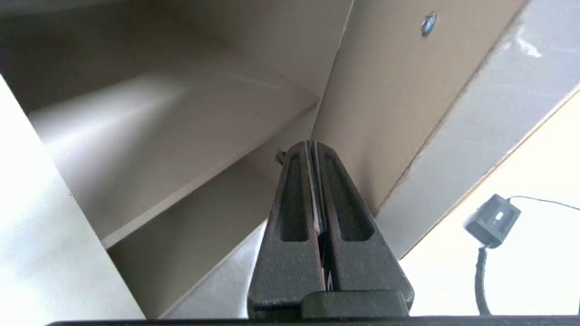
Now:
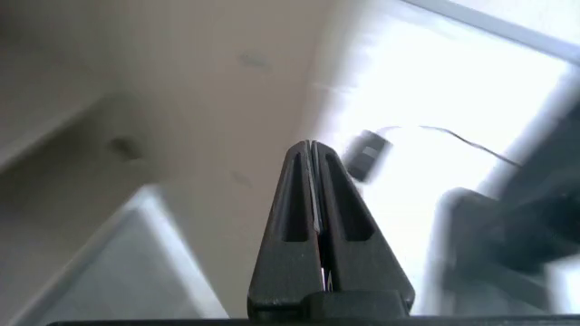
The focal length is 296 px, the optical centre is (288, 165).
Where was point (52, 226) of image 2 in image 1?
[201, 228]
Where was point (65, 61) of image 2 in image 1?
[268, 81]
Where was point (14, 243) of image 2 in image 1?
[172, 237]
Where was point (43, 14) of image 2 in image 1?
[266, 41]
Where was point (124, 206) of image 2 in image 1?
[258, 226]
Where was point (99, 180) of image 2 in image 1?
[240, 192]
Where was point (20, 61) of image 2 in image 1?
[234, 77]
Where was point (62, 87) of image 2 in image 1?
[269, 103]
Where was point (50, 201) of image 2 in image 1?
[200, 204]
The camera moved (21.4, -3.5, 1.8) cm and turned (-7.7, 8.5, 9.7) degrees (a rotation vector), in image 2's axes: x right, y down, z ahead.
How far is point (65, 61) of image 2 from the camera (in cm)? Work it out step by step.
Match in image 1: (268, 81)
Lens distortion: small
With the camera's turn undone = (268, 81) rotated by (7.7, -8.5, -9.7) degrees = (203, 42)
Parallax in x = 203 - 65 = 138 px
Pixels from centre = 203 - 288 = -85 px
Depth = (focal length * move right - pixels from centre * move ahead) / parallax = (296 * 21.4 - (-85) * 1.8) / 138 = (6334.4 - (-153)) / 138 = 6487.4 / 138 = 47.0 cm
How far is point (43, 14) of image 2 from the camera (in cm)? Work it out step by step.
Match in image 1: (266, 41)
Lens distortion: small
With the camera's turn undone = (266, 41) rotated by (7.7, -8.5, -9.7) degrees = (192, -3)
Parallax in x = 192 - 43 = 149 px
Pixels from centre = 192 - 288 = -96 px
Depth = (focal length * move right - pixels from centre * move ahead) / parallax = (296 * 21.4 - (-96) * 1.8) / 149 = (6334.4 - (-172.8)) / 149 = 6507.2 / 149 = 43.7 cm
